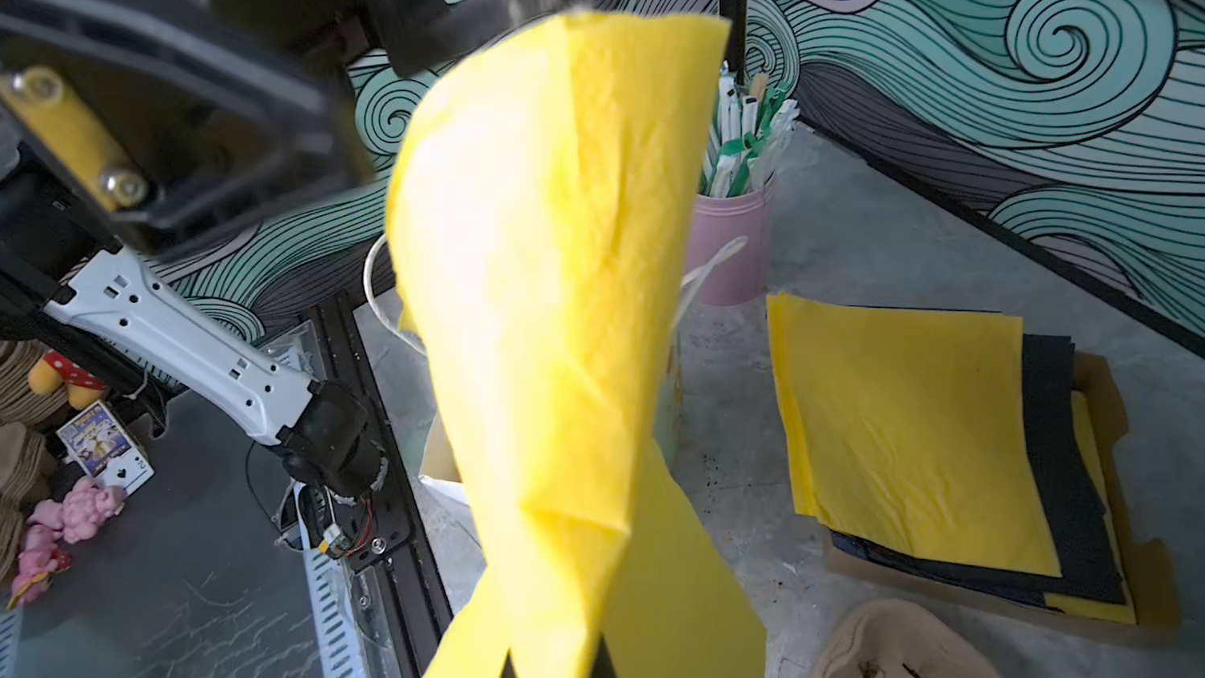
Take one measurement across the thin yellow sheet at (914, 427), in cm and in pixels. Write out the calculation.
Physical size ≈ 20.2 cm
Opposite edges: (903, 552), (926, 311)
Size in the image = √((926 - 903)² + (552 - 311)²) = 242 px
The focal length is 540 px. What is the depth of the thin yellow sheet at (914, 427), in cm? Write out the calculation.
Depth = focal length × physical size / size in the image = 540 × 20.2 / 242 = 45.1 cm
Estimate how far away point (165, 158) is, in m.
0.11
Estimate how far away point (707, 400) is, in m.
0.59
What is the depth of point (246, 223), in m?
0.11
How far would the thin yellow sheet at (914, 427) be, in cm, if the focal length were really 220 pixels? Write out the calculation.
Depth = focal length × physical size / size in the image = 220 × 20.2 / 242 = 18.4 cm
